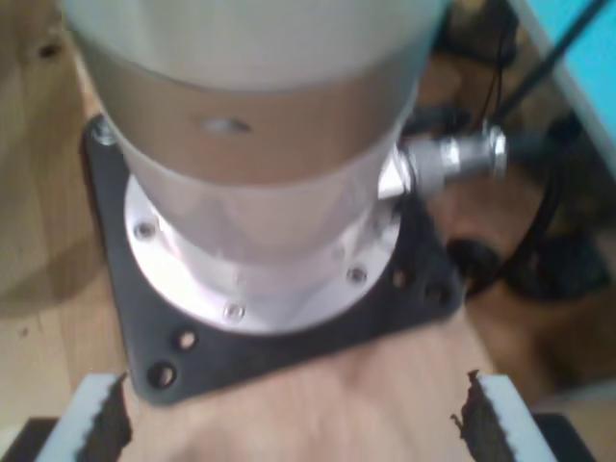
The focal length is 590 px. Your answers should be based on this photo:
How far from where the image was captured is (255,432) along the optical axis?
0.237 meters

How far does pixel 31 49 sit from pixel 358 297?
0.692ft

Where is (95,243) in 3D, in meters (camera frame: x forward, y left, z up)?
(0.266, 0.096, -0.003)

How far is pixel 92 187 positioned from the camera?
0.274m

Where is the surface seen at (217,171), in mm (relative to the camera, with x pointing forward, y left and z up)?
(143, 22, 15)

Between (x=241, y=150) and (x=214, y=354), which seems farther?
(x=214, y=354)

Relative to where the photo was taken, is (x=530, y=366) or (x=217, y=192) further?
(x=530, y=366)

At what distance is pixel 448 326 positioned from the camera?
0.842 ft

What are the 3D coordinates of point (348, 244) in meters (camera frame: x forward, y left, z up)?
(0.240, -0.016, -0.004)

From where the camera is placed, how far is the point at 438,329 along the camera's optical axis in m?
0.256

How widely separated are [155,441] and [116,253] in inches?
3.19

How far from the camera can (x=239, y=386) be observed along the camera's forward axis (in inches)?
9.59

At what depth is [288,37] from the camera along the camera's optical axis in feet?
0.354

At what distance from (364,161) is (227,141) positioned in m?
0.044

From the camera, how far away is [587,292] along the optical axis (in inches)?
42.51

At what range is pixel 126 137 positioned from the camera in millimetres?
146

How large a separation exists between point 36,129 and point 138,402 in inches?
5.60

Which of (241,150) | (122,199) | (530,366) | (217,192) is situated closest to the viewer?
(241,150)

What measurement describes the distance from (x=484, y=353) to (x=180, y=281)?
0.133 m

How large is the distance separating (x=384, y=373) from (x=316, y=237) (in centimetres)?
8.2

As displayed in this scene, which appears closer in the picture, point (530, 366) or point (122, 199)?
point (122, 199)

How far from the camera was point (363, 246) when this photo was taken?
0.825 ft

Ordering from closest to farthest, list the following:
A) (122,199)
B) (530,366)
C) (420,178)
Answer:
1. (420,178)
2. (122,199)
3. (530,366)
